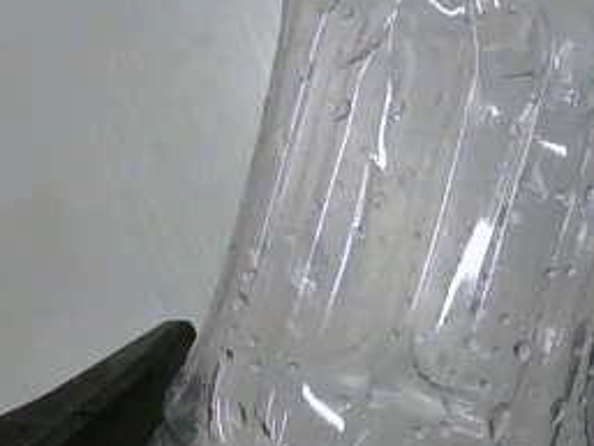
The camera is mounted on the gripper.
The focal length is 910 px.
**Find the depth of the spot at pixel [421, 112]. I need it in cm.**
10.6 cm

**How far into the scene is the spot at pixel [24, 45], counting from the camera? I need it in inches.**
15.3 in

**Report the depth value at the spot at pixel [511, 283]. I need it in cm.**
10.5 cm

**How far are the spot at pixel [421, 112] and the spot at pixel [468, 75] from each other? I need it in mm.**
7 mm

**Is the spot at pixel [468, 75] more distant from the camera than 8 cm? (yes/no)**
Yes

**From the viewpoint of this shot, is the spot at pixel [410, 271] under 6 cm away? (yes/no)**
No

